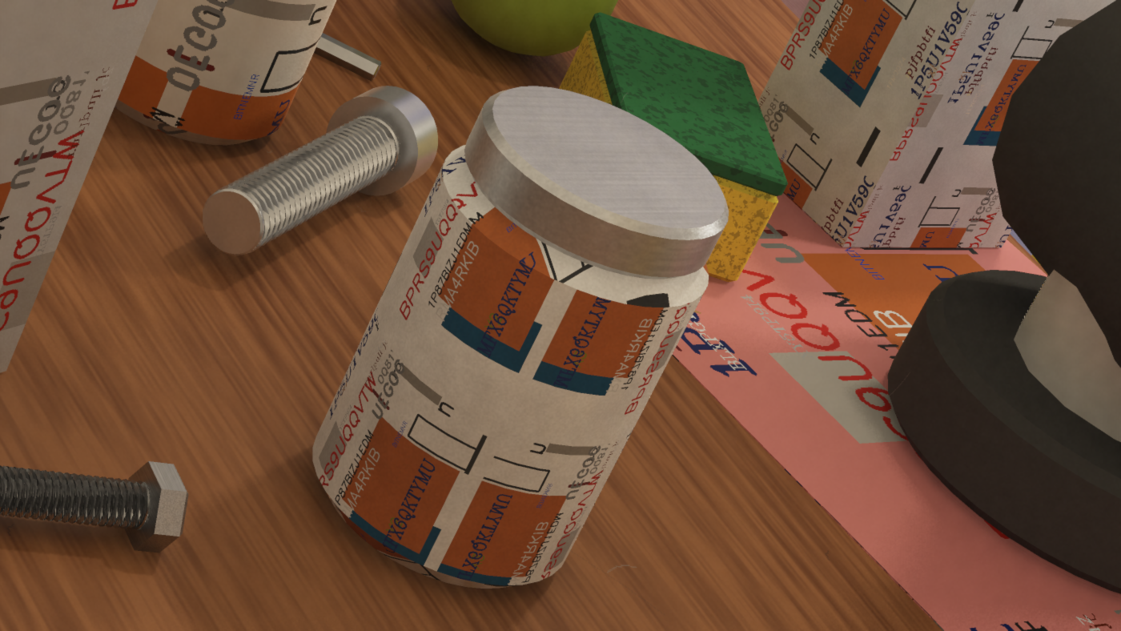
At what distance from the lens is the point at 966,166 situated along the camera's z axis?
1.121m

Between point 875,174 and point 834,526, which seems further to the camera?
point 875,174

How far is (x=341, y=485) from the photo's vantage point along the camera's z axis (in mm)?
816

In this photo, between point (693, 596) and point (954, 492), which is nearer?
point (693, 596)

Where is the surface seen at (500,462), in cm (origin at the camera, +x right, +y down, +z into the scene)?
(-1.5, 3.6, 79.6)

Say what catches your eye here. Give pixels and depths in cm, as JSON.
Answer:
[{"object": "jar", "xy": [519, 338], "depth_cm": 78.1}]

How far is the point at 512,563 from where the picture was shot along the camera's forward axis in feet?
2.674

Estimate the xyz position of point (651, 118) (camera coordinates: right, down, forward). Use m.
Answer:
(0.029, -0.063, 1.024)

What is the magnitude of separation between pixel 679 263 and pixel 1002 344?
0.808ft

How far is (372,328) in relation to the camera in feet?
2.673

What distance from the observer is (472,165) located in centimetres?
78.7

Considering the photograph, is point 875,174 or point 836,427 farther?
point 875,174

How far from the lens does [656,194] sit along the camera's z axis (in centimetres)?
78.9

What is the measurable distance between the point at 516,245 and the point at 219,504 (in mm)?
103

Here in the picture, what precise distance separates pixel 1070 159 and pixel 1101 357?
2.38 inches

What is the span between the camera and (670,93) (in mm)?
1049

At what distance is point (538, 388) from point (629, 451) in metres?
0.138

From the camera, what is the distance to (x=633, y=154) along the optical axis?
2.637 feet
